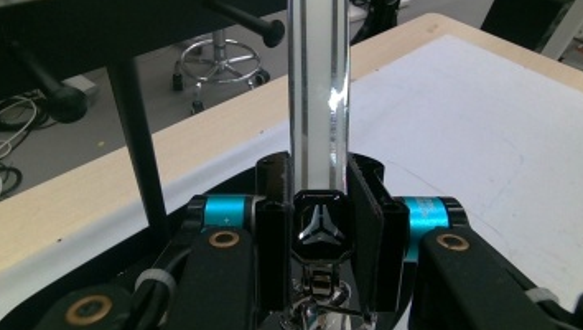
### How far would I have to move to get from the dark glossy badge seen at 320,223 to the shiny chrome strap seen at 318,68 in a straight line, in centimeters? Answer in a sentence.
The real-world distance between the dark glossy badge seen at 320,223 and the shiny chrome strap seen at 318,68 is approximately 3.9 centimeters.

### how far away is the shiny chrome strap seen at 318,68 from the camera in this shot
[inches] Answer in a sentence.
The distance from the camera to the shiny chrome strap seen at 318,68 is 3.6 inches.

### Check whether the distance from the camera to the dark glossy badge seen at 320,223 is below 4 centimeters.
No.

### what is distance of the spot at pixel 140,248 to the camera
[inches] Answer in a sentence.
The spot at pixel 140,248 is at a depth of 9.5 inches.

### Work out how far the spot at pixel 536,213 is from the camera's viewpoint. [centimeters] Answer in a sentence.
In camera coordinates, the spot at pixel 536,213 has a depth of 32.8 centimeters.

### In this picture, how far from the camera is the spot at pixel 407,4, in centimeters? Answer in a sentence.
The range from the camera to the spot at pixel 407,4 is 237.8 centimeters.

